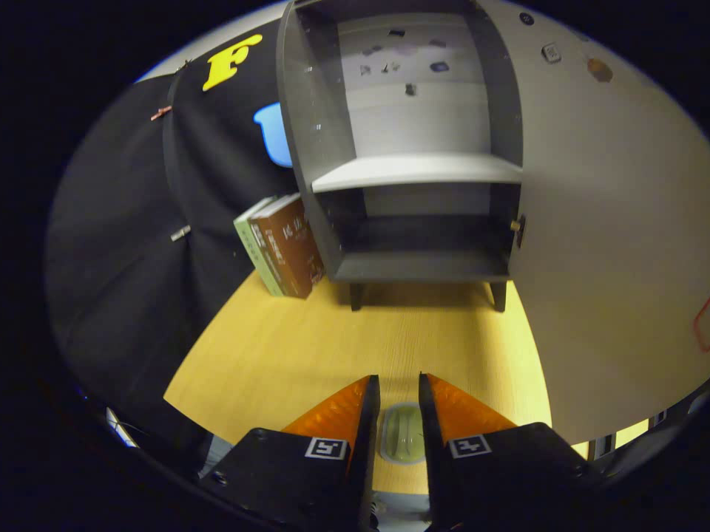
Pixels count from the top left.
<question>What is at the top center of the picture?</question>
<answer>It is a grey cabinet with open shelves.</answer>
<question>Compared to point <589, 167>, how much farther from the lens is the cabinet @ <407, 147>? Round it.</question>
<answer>Looks like 41 cm.</answer>
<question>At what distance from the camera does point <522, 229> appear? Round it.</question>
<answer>Approximately 31 cm.</answer>
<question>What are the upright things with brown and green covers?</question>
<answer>Books.</answer>
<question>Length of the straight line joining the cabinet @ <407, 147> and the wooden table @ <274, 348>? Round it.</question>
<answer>Estimated: 64 cm.</answer>
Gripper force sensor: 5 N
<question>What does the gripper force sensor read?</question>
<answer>5 N</answer>
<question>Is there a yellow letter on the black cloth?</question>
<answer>Yes, a yellow letter F is on the black cloth.</answer>
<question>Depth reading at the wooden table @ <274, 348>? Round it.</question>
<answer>It's about 51 cm away.</answer>
